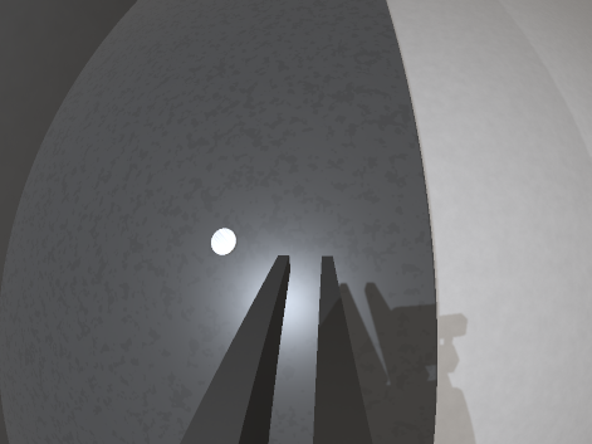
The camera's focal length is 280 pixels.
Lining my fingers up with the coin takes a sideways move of 0.075m to the left.
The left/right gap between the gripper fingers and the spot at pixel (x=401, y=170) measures 0.072m to the right.
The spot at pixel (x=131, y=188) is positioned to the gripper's left.
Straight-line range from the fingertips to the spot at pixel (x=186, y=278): 0.143m.
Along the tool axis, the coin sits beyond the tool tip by 0.086m.
